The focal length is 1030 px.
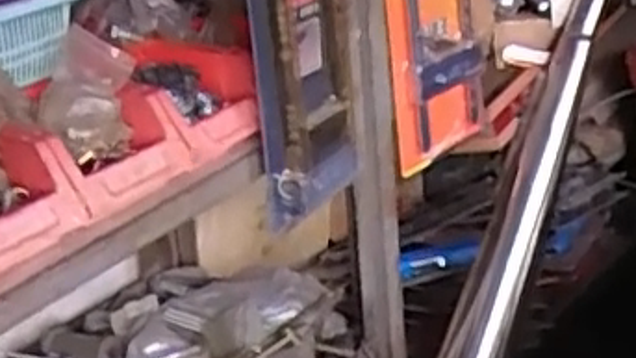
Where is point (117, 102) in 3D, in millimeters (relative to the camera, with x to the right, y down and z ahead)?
(-156, -59, 798)

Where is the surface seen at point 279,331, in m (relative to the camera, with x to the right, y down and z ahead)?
(-0.038, 0.148, 1.021)

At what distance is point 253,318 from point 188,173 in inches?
11.07

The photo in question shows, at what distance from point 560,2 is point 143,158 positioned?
617 millimetres

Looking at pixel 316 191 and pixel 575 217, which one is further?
pixel 575 217

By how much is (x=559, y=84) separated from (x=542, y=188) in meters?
0.127

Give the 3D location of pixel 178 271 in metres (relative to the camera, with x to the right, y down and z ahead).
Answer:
(-0.162, 0.108, 1.208)

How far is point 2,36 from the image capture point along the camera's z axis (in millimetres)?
785

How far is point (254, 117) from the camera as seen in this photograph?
0.855 m

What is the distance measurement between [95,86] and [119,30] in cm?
12.5

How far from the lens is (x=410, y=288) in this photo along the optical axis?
4.238 feet

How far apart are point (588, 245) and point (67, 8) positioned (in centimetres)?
87.1

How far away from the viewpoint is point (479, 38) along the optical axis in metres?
1.093

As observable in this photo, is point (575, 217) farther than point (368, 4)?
Yes

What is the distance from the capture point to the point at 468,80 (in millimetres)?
1075

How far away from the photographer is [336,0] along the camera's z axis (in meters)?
0.910

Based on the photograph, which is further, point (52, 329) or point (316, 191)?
point (52, 329)

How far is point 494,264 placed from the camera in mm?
1104

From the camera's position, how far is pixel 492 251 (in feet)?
3.617

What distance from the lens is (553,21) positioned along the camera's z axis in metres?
1.191

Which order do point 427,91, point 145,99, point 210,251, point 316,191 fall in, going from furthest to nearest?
point 210,251
point 427,91
point 316,191
point 145,99

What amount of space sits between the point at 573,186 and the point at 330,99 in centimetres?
64.2

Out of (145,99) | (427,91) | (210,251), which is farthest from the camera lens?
(210,251)
